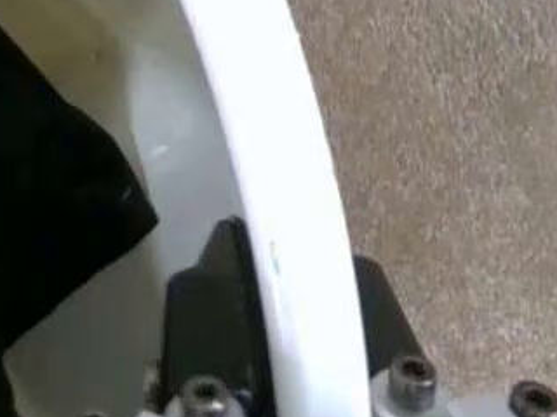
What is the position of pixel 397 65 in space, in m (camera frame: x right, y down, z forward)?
(0.066, -0.061, 0.341)

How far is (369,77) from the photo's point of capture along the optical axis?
34.2cm

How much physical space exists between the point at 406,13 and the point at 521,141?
0.08 meters

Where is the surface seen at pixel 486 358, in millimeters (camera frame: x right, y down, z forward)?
(114, 64, 335)

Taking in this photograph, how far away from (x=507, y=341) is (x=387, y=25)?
0.15 m

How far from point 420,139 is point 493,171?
41mm

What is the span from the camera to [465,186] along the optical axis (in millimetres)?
337

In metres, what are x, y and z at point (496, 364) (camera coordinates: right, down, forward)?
(0.120, 0.066, 0.334)

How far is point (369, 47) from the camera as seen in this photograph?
342mm

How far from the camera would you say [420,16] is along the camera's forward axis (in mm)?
341

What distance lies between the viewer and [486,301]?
0.34 metres

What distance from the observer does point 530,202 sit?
33.5cm

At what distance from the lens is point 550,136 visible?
335mm

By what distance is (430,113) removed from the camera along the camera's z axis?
13.37 inches

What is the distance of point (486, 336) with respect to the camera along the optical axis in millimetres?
335
